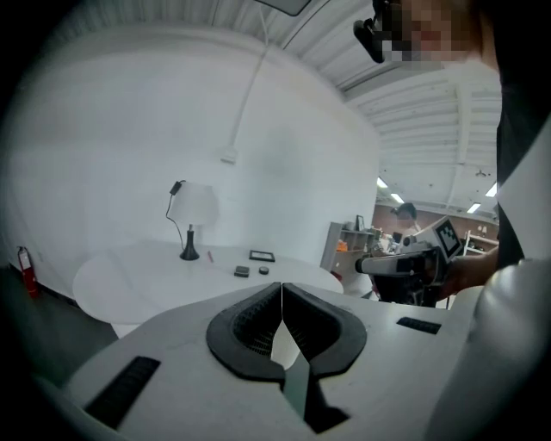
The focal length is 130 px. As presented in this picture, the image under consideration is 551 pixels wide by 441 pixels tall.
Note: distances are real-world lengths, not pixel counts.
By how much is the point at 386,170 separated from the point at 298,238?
316.4 centimetres

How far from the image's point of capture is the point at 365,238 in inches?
56.53

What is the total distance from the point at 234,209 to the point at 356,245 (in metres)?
1.480

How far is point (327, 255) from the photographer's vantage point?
4.019 feet

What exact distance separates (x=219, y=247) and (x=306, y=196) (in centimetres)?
75.2

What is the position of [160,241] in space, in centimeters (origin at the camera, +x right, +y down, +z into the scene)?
(-68.7, 12.6, 61.1)

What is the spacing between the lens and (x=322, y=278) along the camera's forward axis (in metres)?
0.634

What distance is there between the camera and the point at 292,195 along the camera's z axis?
0.963 meters

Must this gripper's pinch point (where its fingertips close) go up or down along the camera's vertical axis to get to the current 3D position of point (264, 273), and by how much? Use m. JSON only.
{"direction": "down", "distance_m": 0.199}

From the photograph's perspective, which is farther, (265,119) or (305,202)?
(305,202)

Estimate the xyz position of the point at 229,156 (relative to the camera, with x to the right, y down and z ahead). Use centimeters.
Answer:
(-28.5, -38.2, 70.4)

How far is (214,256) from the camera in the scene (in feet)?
2.123

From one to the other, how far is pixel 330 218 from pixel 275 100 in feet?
3.628

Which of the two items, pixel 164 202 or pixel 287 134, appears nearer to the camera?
pixel 164 202

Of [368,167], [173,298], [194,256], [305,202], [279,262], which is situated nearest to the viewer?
[173,298]

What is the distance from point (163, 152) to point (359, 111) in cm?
207.2

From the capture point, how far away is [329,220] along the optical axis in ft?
3.966

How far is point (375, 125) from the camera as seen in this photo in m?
1.379

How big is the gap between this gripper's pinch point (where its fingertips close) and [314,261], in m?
1.219

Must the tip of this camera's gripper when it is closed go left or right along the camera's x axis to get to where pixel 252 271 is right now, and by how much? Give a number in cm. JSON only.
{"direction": "left", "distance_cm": 12.5}

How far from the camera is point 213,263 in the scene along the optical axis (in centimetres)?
57.9

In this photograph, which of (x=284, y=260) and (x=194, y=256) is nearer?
(x=194, y=256)

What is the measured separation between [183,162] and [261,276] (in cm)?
73.7

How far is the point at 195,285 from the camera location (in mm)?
396

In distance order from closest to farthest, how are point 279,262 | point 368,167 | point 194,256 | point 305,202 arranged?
point 194,256 → point 279,262 → point 305,202 → point 368,167

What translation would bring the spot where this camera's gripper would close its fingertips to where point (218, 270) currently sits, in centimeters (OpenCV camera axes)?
(-27.2, 17.0, 42.4)

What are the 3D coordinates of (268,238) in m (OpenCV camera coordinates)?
(-0.066, 0.130, 0.936)
